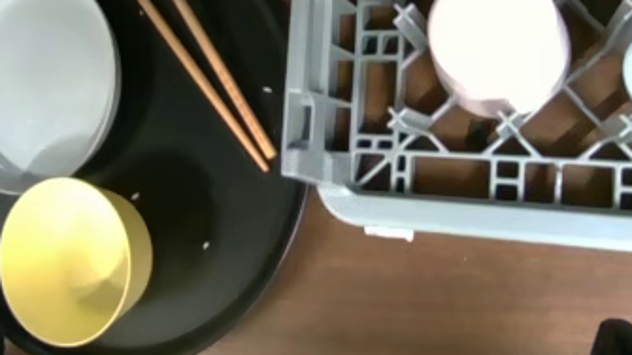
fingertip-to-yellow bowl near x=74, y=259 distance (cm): 43.7
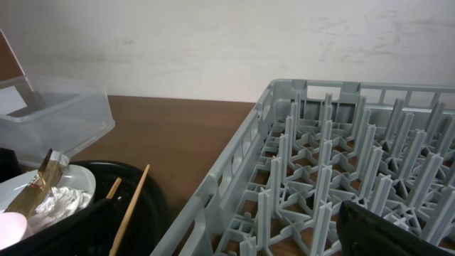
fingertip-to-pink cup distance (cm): 22.8
